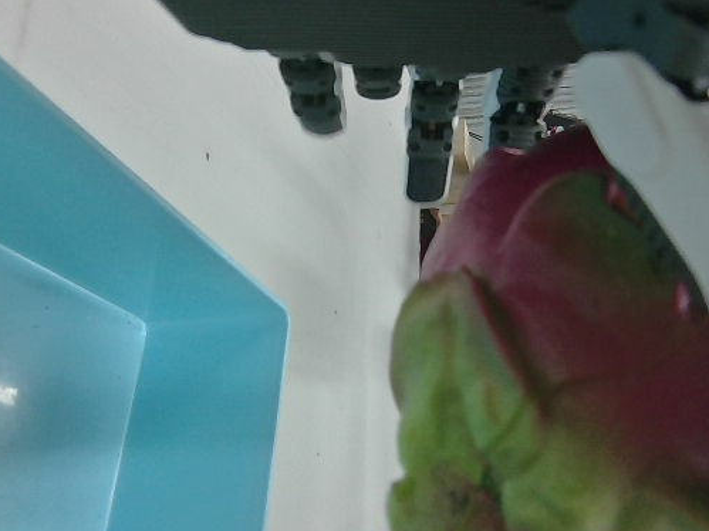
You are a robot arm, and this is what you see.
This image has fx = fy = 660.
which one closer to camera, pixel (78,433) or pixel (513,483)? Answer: pixel (513,483)
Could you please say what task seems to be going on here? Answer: A robotic hand seems to be handling a fruit next to a blue bin, perhaps to place it inside.
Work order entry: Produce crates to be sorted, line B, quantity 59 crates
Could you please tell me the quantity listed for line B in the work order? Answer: 59 crates
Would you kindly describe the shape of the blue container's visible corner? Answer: The visible corner is angular, with straight edges and flat sides.
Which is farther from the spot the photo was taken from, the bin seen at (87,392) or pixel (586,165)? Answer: the bin seen at (87,392)
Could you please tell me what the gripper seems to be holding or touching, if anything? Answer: A pink and green fruit
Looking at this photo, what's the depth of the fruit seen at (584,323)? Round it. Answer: 4 in
